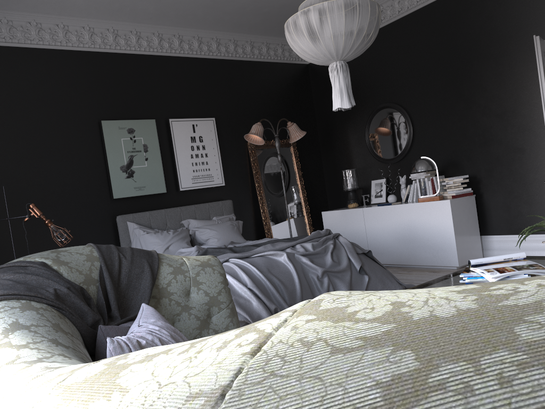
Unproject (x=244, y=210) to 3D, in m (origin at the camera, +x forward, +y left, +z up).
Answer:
(7.55, 0.46, 0.06)

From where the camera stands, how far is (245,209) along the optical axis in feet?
24.8

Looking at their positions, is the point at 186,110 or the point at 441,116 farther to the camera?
the point at 186,110

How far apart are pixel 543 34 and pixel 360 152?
10.2ft

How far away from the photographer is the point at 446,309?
32cm

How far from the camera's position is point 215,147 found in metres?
7.26

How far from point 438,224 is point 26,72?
5.49 meters

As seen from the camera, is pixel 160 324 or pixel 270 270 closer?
pixel 160 324

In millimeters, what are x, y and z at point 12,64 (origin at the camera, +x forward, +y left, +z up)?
(5750, 3168, 1817)

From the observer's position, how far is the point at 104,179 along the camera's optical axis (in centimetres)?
631

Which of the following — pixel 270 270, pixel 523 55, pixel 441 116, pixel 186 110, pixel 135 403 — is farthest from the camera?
pixel 186 110

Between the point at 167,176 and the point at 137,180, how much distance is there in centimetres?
48

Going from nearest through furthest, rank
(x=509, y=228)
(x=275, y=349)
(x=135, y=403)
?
(x=275, y=349), (x=135, y=403), (x=509, y=228)

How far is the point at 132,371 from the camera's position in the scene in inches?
16.4

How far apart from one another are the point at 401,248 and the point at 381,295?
21.0 ft

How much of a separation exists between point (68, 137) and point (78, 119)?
0.28 meters

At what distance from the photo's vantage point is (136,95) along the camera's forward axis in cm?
663

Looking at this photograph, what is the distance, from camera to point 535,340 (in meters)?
0.26

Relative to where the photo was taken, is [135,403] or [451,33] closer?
[135,403]

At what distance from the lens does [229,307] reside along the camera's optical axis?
2.60m

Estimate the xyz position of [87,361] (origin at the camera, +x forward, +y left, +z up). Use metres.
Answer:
(1.29, 0.51, -0.40)

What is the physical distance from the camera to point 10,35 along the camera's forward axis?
225 inches

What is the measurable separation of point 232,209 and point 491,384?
23.1 ft
